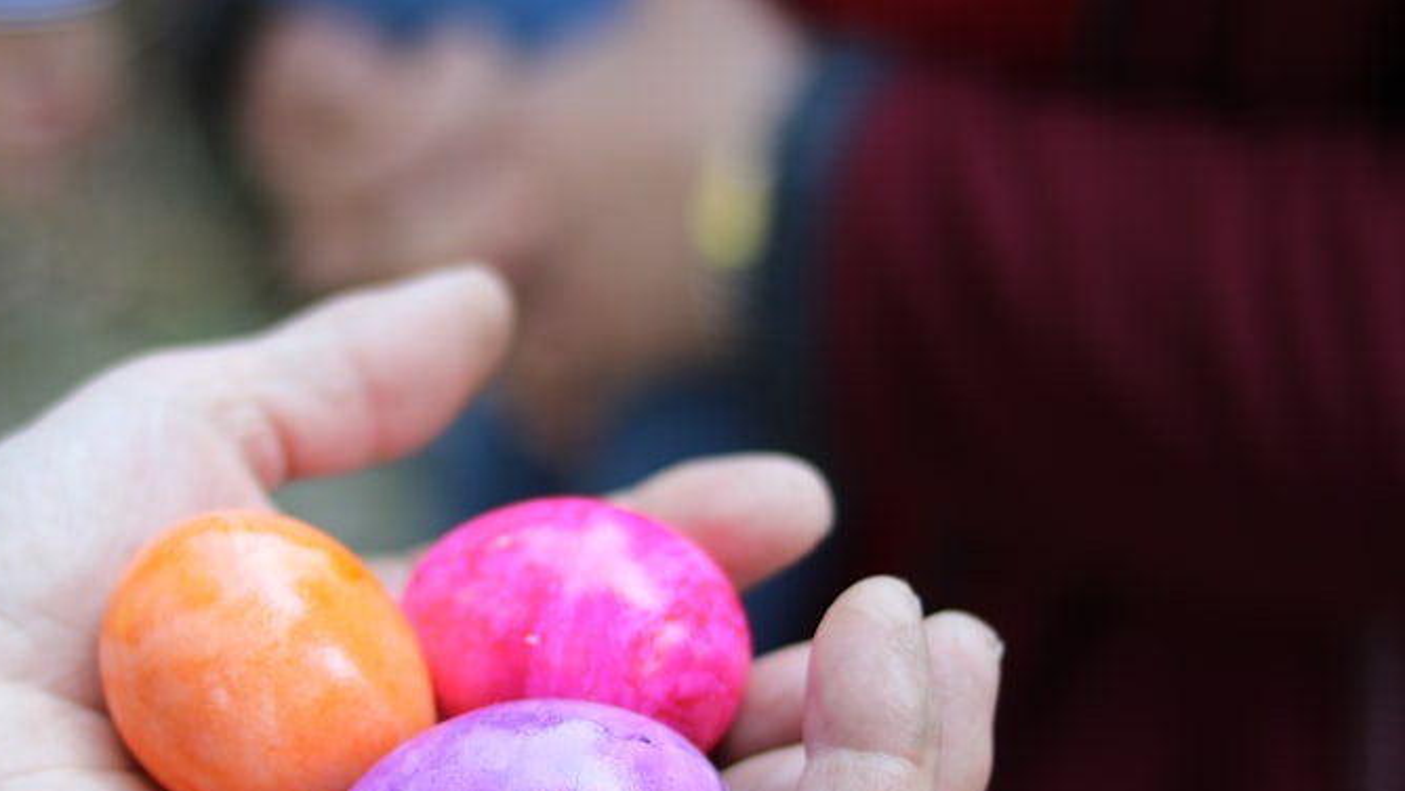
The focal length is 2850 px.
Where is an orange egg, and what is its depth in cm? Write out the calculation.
Position in the image: (259, 672)
Edge pixels: (146, 550), (356, 777)
Span in the image = √((356 − 146)² + (777 − 550)²) = 309 px
True span ≈ 4.5 cm
Distance from the camera = focal length × true span / span in the image = 2850 × 4.5 / 309 = 41.5 cm
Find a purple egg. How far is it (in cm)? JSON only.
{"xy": [537, 783], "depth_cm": 38.1}
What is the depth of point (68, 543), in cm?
44.3
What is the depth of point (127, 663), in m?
0.42
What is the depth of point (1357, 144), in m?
0.47
